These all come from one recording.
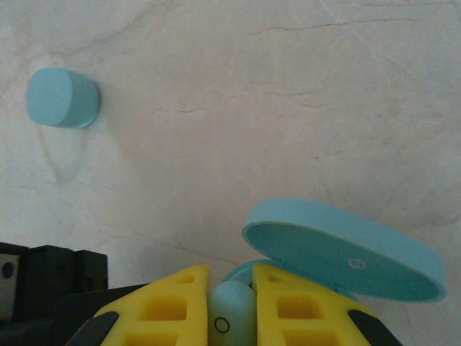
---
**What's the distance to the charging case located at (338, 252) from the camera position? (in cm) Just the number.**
8.4

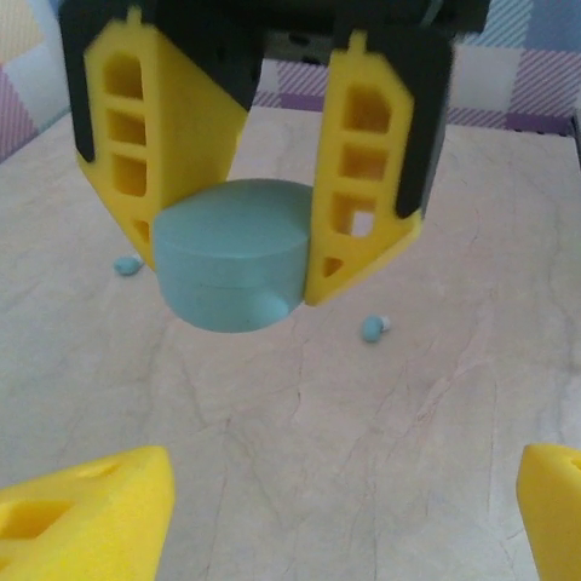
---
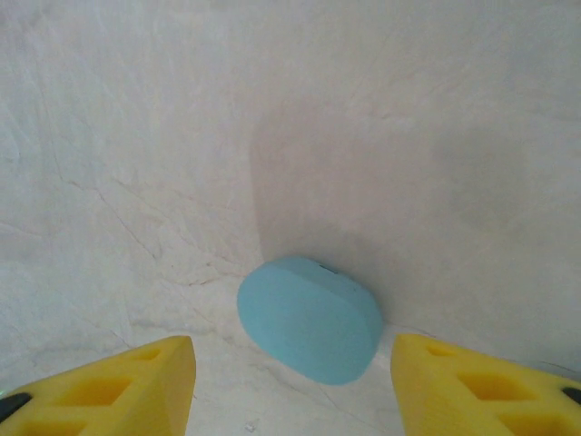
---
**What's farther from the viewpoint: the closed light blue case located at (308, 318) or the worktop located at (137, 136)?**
worktop

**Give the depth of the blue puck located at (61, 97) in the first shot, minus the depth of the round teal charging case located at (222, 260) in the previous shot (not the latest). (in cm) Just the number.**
8.2

